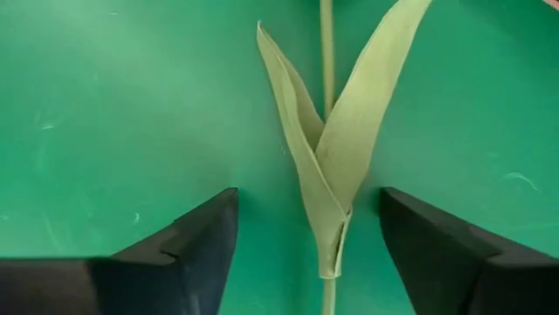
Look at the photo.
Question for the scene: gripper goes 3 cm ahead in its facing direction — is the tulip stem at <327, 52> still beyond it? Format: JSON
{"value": false}

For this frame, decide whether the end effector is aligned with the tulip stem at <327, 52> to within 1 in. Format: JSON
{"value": false}

